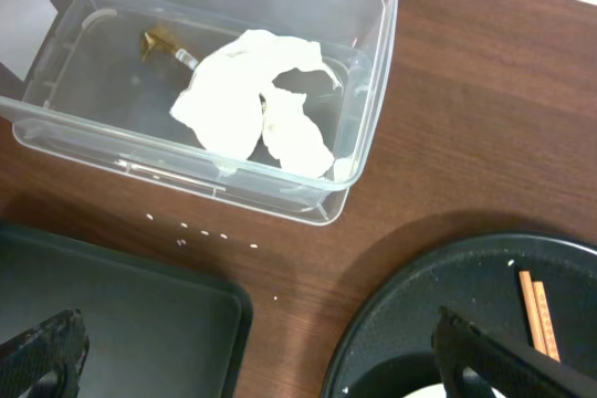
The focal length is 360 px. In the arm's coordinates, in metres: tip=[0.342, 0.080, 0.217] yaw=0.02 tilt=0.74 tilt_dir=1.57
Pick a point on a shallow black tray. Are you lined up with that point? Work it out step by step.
Shallow black tray: at (0, 274)
Spot straight below the gripper: (256, 311)
Gap right in the picture ≈ -0.227 m
Gap up in the picture ≈ 0.030 m
Picture right, in the arm's axes = (cos(yaw), sin(yaw)) = (cos(0.02), sin(0.02)) = (1.000, 0.020)
Picture up, in the arm's axes = (-sin(yaw), cos(yaw)) = (-0.020, 1.000)
Move = gap right × picture right + gap up × picture up = -0.227 × (1.000, 0.020) + 0.030 × (-0.020, 1.000) = (-0.228, 0.025) m
Target = tip + move = (0.342, 0.080) + (-0.228, 0.025) = (0.114, 0.105) m
Distance to move = √((-0.228)² + 0.025²) = 0.229 m
Lined up (within 0.02 m)? 0.229 ≥ 0.02, so no
